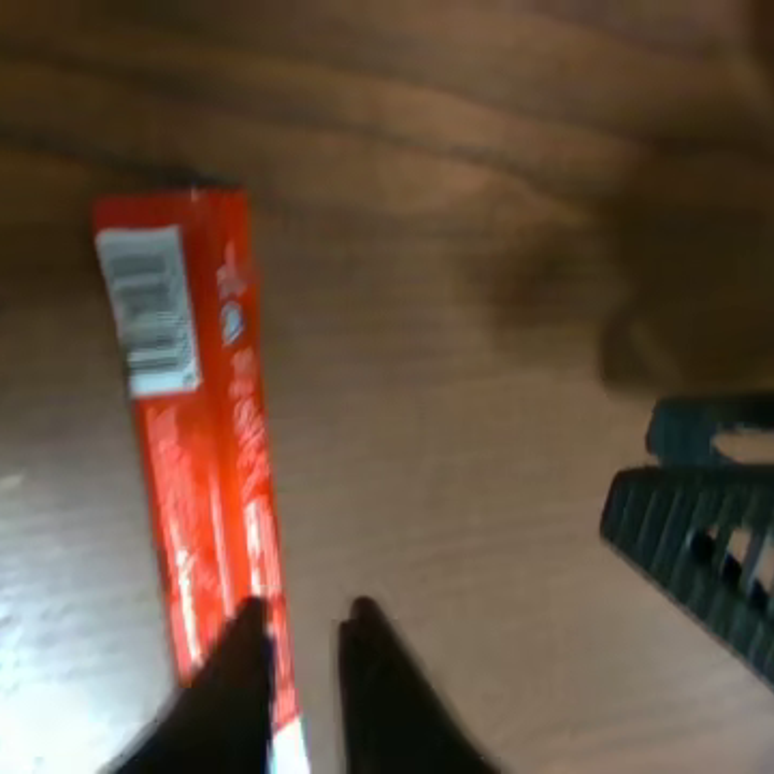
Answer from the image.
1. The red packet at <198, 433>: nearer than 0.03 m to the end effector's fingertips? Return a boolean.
False
